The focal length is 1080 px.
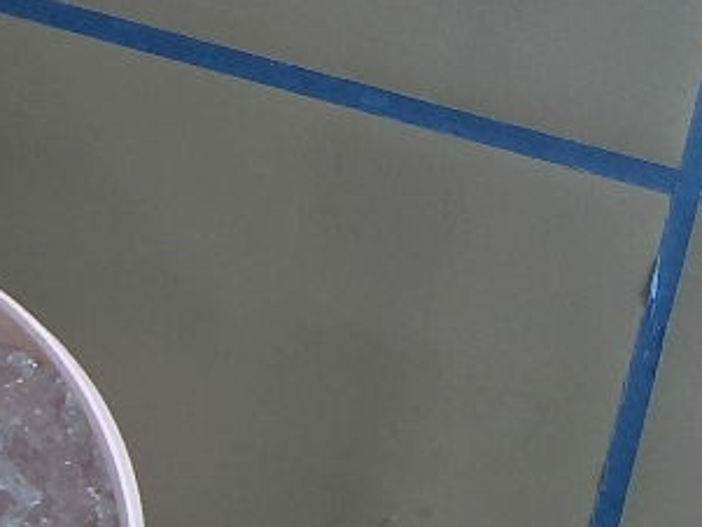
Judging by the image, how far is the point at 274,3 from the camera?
0.407 metres

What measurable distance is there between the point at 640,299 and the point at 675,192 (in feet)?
0.138

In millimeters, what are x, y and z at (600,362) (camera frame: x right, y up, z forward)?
(90, -36, 386)

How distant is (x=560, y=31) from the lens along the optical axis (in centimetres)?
39.8

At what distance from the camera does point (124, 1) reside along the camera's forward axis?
0.411 m

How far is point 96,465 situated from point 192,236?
0.290 feet

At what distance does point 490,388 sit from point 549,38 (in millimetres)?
132

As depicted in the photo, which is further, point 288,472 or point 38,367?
point 288,472

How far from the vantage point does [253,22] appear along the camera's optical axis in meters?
0.407

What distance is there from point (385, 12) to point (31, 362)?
0.577 feet

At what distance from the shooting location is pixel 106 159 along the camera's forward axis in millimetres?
406

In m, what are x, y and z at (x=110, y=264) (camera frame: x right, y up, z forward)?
(-0.086, 0.000, 0.402)

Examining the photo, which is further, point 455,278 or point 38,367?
point 455,278

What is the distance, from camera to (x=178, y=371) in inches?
15.62

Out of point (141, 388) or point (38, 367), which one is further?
point (141, 388)

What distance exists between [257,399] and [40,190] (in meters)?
0.111

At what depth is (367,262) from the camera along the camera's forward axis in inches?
15.56

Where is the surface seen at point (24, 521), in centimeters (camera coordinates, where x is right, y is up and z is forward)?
(-10.3, -8.1, 35.8)

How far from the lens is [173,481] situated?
0.394m

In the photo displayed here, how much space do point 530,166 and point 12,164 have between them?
0.624 ft

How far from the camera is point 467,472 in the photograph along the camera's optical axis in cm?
38.6
